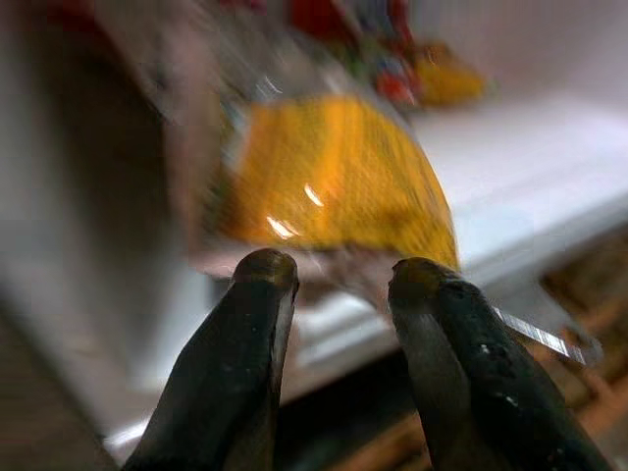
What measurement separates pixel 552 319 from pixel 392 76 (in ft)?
0.524

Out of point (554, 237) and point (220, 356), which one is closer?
point (220, 356)

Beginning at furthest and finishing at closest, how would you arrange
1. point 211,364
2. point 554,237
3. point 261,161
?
point 554,237 > point 261,161 > point 211,364

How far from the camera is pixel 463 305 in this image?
0.234 ft

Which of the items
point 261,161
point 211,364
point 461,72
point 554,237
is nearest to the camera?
point 211,364

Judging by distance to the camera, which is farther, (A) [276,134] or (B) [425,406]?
(A) [276,134]

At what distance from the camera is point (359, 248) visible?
0.113 m

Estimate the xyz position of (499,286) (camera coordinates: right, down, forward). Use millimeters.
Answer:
(82, 23, 173)

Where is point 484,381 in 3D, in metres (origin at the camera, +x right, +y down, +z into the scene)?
(0.025, 0.022, 0.059)

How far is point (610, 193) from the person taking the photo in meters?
0.228

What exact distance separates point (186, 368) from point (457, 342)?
0.044m

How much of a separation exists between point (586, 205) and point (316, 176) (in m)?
0.181

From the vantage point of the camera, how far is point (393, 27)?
0.876 ft

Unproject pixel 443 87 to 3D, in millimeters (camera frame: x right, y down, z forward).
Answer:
(85, -95, 258)

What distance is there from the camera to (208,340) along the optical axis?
0.065 metres

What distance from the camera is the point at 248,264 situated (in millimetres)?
89

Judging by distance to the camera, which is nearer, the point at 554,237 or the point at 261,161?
the point at 261,161

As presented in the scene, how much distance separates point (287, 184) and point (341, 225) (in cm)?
2.0

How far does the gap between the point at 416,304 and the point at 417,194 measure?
0.158 feet

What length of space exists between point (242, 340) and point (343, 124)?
0.263 feet

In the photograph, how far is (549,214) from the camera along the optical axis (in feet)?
0.676

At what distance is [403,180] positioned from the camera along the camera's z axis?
0.121m

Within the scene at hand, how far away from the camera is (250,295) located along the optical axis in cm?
7.5
